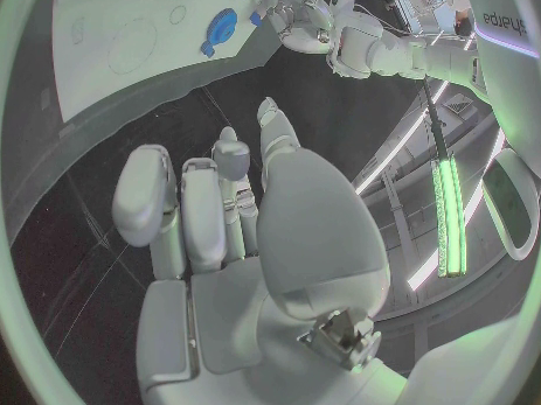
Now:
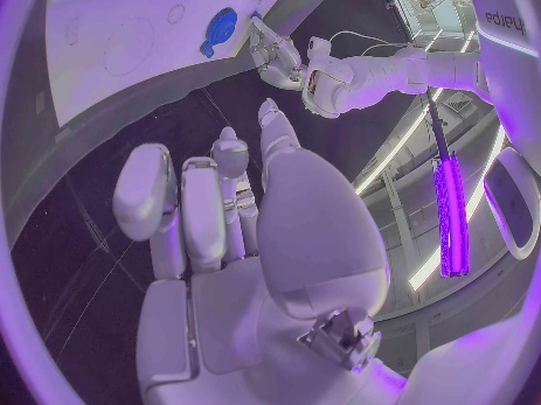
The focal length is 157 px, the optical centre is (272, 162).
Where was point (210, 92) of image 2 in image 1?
[211, 91]
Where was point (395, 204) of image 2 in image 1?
[395, 205]
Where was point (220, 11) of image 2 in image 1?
[220, 11]
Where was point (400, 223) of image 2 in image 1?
[399, 224]
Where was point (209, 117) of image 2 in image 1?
[210, 116]
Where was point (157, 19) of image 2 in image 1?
[159, 19]
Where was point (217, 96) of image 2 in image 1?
[218, 95]
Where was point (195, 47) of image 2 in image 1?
[196, 46]
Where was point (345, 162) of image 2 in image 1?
[345, 162]
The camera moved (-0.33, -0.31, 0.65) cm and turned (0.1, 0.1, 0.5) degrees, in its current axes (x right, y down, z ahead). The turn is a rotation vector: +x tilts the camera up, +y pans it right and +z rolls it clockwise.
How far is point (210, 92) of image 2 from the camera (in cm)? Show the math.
In image 1: (211, 91)
Lens distortion: too large to triangulate
Estimated depth ~ 80.2 cm
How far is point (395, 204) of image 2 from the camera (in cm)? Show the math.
In image 1: (395, 205)
Lens distortion: too large to triangulate
Estimated depth ~ 208.2 cm
